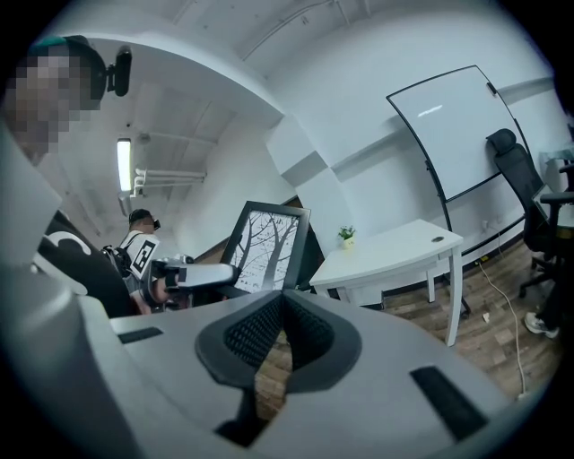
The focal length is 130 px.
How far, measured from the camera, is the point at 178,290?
0.508 feet

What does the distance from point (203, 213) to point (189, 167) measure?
1076 mm

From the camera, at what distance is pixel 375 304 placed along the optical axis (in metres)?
1.075

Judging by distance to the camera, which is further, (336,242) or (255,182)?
(255,182)

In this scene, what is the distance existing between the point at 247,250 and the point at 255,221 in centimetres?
4.6

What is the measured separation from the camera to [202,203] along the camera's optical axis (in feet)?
9.034

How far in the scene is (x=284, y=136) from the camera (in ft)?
3.858

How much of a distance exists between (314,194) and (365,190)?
500 millimetres

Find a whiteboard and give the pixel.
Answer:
(453, 135)

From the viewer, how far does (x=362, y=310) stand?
0.068 meters

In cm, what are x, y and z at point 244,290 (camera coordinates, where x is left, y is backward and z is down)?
(5.4, -16.2, 8.3)

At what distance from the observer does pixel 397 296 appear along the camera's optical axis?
41.03 inches

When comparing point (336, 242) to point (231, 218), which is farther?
point (231, 218)

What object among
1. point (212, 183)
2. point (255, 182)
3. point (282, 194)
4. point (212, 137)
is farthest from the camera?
point (212, 183)

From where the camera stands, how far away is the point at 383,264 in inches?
21.61

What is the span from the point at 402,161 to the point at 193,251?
4.875m

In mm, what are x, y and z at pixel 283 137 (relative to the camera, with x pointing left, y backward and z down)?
(24, -1181, -858)

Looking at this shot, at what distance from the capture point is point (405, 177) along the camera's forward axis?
94.1cm
